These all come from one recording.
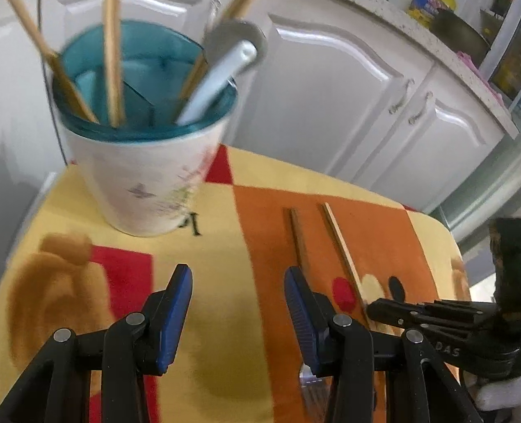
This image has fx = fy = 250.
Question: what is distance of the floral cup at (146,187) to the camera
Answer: 13.6 cm

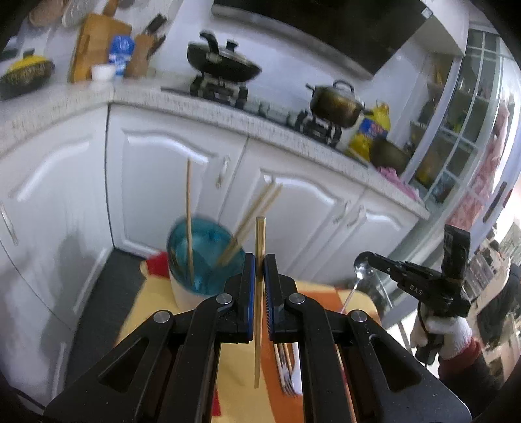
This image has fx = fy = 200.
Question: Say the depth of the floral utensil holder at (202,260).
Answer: 30.7 cm

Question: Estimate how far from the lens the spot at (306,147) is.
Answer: 52.6 cm

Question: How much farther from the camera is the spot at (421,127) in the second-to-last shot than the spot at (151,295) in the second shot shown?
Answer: 25.1 cm

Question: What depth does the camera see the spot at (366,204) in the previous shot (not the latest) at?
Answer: 31.4 cm

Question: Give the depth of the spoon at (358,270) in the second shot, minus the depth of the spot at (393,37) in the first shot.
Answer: -9.6 cm

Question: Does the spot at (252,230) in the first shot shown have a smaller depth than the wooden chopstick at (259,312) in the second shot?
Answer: No

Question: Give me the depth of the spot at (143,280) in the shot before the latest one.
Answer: 17.5 cm

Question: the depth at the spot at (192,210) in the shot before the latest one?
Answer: 22.6 cm

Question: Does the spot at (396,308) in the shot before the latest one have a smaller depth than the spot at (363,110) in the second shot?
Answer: Yes

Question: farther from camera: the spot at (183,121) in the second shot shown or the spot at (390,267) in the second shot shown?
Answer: The spot at (183,121) in the second shot shown

